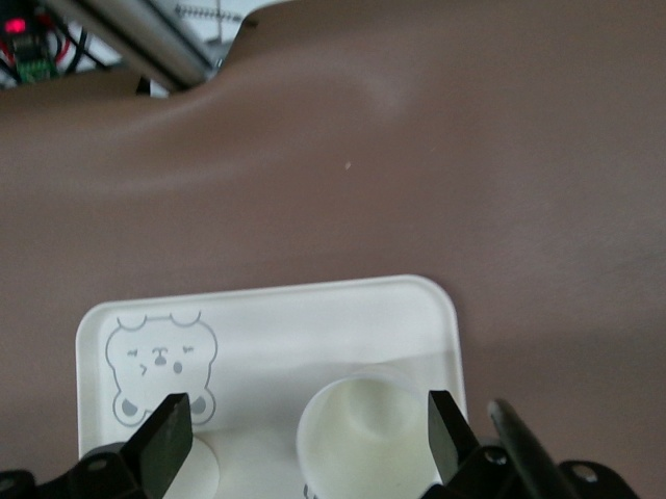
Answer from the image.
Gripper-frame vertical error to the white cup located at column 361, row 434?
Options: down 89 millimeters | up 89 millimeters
down 89 millimeters
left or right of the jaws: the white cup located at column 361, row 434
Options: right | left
right
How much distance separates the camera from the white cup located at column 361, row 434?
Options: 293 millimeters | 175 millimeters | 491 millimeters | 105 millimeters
293 millimeters
